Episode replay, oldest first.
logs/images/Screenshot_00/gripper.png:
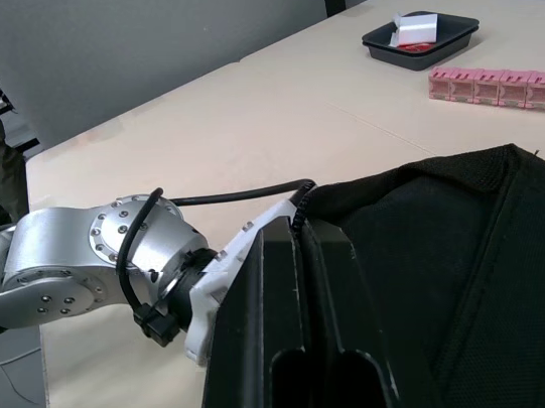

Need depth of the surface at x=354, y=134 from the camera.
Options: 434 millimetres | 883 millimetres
434 millimetres
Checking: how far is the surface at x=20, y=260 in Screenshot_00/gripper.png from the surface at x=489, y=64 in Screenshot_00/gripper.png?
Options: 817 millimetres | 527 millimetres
527 millimetres
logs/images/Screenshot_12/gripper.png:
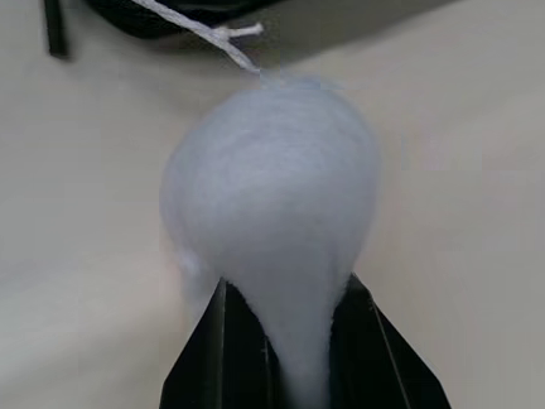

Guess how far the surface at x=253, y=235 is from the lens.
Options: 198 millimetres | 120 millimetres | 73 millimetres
73 millimetres
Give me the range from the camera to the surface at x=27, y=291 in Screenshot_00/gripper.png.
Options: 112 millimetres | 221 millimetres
221 millimetres
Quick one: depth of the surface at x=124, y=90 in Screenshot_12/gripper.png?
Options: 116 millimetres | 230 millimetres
116 millimetres
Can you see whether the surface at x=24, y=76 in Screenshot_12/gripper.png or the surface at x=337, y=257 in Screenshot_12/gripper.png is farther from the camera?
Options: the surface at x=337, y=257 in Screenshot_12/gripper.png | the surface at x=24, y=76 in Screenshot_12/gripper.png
the surface at x=24, y=76 in Screenshot_12/gripper.png
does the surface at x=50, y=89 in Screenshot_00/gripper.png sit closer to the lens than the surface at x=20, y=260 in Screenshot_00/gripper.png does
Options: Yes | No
No
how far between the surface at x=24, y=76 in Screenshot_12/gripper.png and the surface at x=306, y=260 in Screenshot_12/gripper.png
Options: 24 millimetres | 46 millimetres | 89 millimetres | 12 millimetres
89 millimetres
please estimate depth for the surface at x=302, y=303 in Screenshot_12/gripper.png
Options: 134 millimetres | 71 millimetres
71 millimetres
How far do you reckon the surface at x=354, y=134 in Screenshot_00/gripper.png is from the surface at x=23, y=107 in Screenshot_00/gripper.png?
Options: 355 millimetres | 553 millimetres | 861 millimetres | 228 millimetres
553 millimetres
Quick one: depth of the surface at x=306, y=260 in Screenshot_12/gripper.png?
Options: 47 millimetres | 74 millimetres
74 millimetres
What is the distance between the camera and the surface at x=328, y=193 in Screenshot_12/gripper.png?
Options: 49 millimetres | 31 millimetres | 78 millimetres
78 millimetres
